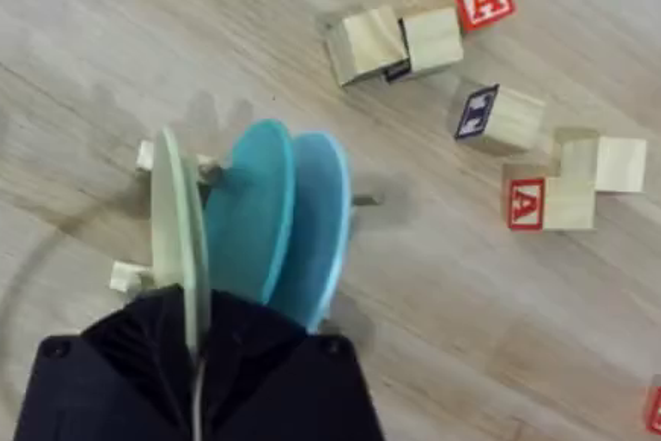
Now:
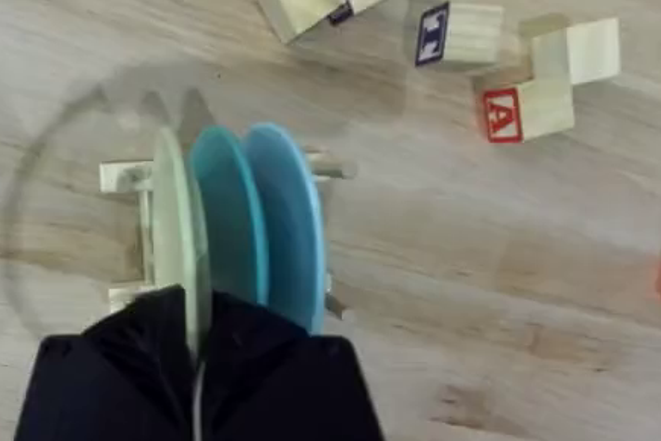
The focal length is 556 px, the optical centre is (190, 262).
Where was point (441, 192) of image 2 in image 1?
[454, 263]
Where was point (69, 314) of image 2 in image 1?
[70, 281]
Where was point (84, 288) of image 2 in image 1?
[91, 258]
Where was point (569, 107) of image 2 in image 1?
[590, 208]
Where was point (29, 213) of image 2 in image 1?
[63, 174]
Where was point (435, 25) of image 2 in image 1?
[481, 104]
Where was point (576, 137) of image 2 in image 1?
[590, 247]
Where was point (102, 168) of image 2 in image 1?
[143, 143]
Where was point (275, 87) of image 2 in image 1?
[323, 122]
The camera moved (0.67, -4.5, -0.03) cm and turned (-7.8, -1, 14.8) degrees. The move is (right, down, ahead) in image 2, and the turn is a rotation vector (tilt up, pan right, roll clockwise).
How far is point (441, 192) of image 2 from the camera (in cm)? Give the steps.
In image 1: (454, 263)
Lens distortion: small
With the camera's turn undone = (454, 263) rotated by (7.8, 1, -14.8) degrees = (452, 116)
Shift in y = 116 − 192 = -76 px
Pixels from centre = 116 − 262 = -146 px
Depth = (focal length × move down − pixels from centre × move ahead) ÷ shift = (556 × (-4.5) − (-146) × (-0.03)) ÷ (-76) = (-2502 − 4.38) ÷ (-76) = -2506.38 ÷ (-76) = 33.0 cm
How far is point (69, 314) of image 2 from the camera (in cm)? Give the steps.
In image 1: (70, 281)
Lens distortion: small
With the camera's turn undone = (70, 281) rotated by (7.8, 1, -14.8) degrees = (79, 235)
Shift in y = 235 − 314 = -79 px
Pixels from centre = 235 − 262 = -27 px
Depth = (focal length × move down − pixels from centre × move ahead) ÷ shift = (556 × (-4.5) − (-27) × (-0.03)) ÷ (-79) = (-2502 − 0.81) ÷ (-79) = -2502.81 ÷ (-79) = 31.7 cm
